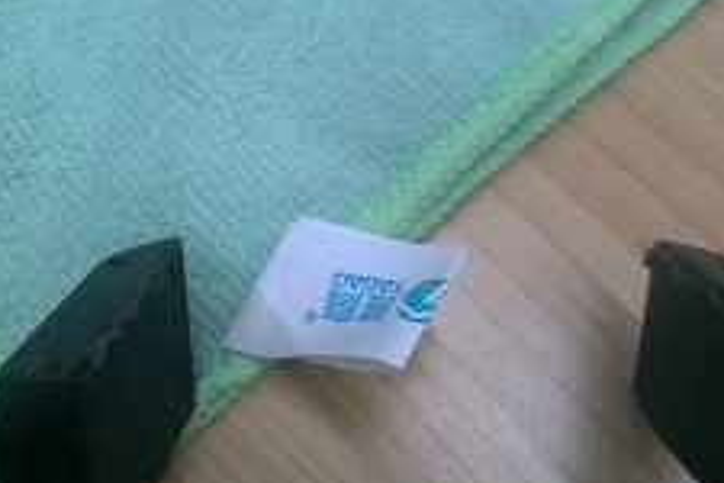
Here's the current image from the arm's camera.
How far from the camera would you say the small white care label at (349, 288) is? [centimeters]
9.8 centimeters
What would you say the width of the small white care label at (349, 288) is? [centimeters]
2.7 centimeters
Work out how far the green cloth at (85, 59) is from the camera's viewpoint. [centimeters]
12.5 centimeters
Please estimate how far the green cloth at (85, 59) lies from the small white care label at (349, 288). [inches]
2.7 inches
